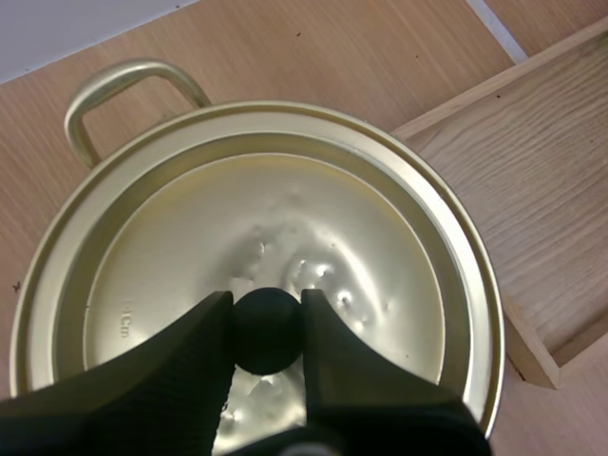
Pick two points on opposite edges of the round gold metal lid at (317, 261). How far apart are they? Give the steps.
Physical size: about 16.4 cm
Endpoints: (44, 239), (492, 276)
Size in the image = sqrt((492 - 44)^2 + (276 - 239)^2) = 450 px
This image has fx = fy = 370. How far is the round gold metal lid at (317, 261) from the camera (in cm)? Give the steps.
Distance = focal length * physical size / size in the image = 370 * 16.4 / 450 = 13.5 cm
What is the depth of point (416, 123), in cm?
21.2
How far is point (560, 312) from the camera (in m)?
0.213
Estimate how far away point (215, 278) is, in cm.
13.4
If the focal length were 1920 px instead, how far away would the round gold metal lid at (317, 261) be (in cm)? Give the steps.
Distance = focal length * physical size / size in the image = 1920 * 16.4 / 450 = 70.0 cm
